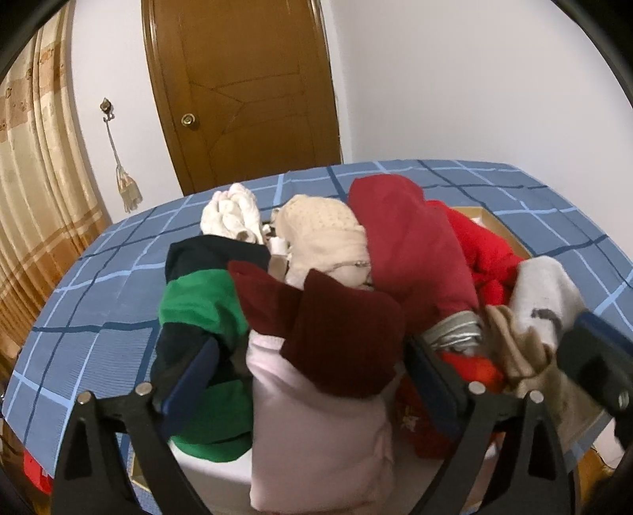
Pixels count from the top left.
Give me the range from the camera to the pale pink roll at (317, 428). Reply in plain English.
Estimated at 3.8 inches.
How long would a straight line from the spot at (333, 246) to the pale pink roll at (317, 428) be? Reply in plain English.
I'd say 4.3 inches.
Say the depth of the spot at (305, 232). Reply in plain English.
6.8 inches.
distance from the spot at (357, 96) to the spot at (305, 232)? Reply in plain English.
Best guess: 49.6 inches.
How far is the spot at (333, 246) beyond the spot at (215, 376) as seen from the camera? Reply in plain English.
1.9 inches farther.
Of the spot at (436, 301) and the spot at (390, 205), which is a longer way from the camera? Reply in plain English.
It's the spot at (390, 205).
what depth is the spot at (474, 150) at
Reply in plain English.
I'd estimate 23.2 inches.
